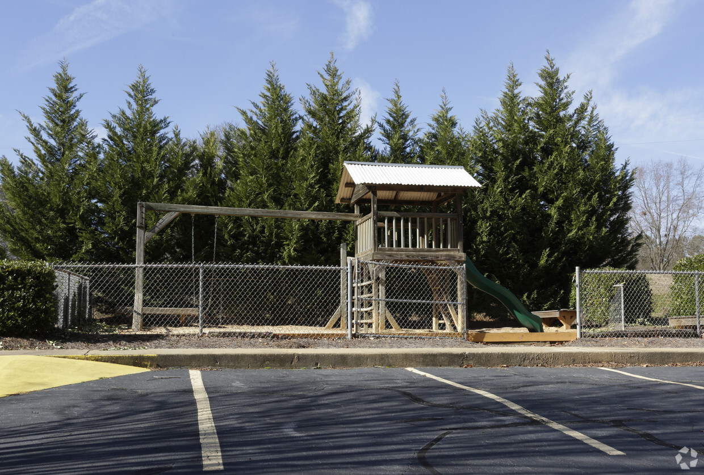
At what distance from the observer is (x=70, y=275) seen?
1073cm

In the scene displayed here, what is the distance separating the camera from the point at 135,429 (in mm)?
4344

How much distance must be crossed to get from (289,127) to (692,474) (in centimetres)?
1521

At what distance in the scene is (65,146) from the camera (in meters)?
17.0

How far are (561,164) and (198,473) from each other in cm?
1618

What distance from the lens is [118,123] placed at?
16.5 meters

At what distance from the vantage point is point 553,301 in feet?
55.0

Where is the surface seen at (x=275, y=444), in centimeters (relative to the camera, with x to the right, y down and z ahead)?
(-54, 146, 402)

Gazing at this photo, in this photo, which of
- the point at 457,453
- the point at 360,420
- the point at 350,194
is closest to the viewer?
the point at 457,453

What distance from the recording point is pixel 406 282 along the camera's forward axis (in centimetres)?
1683

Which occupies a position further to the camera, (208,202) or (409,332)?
(208,202)

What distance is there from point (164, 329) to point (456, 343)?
240 inches

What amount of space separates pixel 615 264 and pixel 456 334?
30.5 ft

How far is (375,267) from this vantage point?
1307 cm

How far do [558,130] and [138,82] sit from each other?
12805 millimetres

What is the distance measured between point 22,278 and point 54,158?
9.42 meters

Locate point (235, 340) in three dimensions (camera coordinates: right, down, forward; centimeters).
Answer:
(-196, 173, 954)

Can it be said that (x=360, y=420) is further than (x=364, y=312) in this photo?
No

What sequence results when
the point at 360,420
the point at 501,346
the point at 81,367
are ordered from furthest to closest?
the point at 501,346
the point at 81,367
the point at 360,420

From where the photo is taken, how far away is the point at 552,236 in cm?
1686

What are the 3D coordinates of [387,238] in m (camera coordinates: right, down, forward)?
(0.82, 0.03, 13.09)

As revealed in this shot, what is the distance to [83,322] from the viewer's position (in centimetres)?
1223

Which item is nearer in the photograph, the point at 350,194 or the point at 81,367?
the point at 81,367
